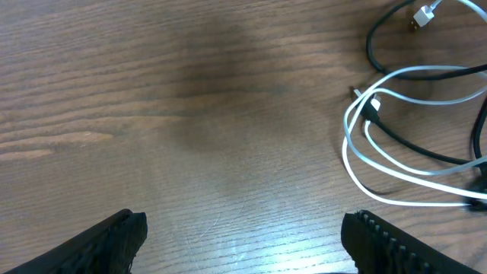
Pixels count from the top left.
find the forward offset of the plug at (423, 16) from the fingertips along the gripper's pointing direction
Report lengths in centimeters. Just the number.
20.1

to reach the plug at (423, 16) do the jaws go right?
yes

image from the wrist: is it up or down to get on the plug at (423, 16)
up

